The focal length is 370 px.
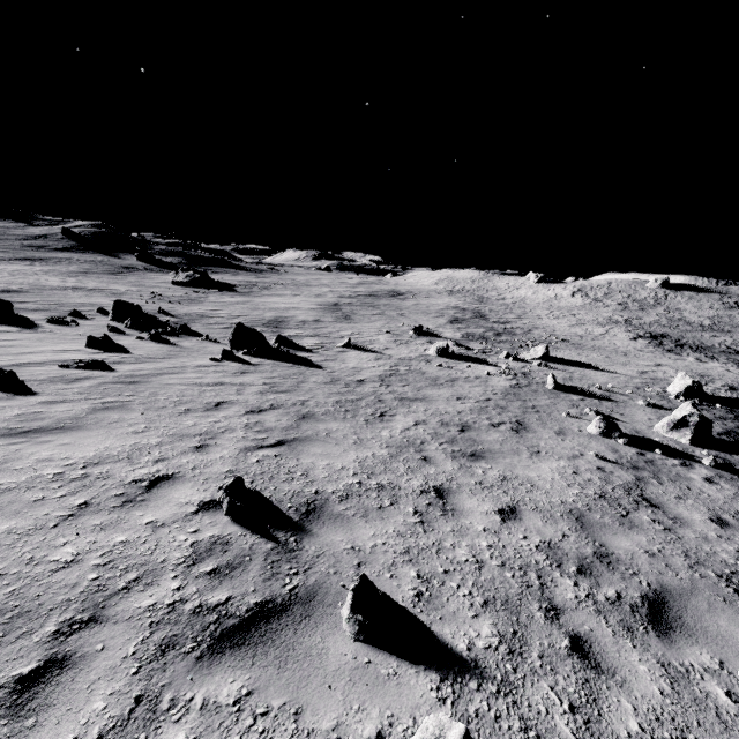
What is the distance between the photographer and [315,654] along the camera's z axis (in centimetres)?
283

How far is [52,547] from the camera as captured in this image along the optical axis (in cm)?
356

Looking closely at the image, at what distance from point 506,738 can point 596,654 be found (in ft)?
4.43

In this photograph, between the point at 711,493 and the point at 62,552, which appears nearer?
the point at 62,552

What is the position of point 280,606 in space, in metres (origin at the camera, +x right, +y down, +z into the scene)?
(-0.78, 2.07, 3.23)

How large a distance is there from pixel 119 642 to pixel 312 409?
272 inches

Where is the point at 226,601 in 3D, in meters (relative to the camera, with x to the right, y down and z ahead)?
(-1.24, 2.01, 3.21)

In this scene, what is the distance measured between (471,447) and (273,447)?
4367 mm

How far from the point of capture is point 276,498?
5.01m

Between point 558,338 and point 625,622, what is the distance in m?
33.3

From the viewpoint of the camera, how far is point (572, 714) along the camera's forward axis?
2.66 meters

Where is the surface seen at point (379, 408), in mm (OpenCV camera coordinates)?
(277, 1093, 10445)

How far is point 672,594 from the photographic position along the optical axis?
4.25 m

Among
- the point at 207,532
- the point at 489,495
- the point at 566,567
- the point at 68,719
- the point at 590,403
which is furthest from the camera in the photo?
the point at 590,403

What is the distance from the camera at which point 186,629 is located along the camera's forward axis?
2.88m

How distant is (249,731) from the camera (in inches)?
88.7

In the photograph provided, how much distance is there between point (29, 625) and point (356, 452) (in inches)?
194

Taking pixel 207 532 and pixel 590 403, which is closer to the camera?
pixel 207 532

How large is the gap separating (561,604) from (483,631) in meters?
1.09

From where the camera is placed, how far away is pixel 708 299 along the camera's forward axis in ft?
200

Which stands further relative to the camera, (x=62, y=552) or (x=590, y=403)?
(x=590, y=403)

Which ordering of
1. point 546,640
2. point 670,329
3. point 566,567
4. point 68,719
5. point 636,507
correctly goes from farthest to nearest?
point 670,329, point 636,507, point 566,567, point 546,640, point 68,719

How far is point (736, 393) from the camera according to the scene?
19.5 metres
